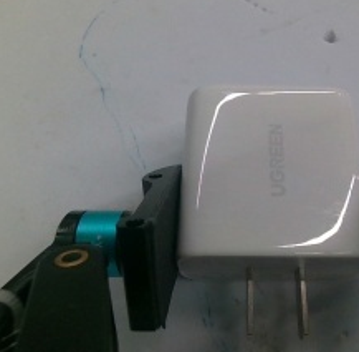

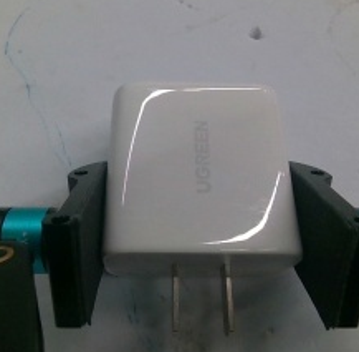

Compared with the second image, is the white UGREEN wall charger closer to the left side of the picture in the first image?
no

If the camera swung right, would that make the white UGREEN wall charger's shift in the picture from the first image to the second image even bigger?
yes

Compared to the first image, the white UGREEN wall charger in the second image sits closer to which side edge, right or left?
left

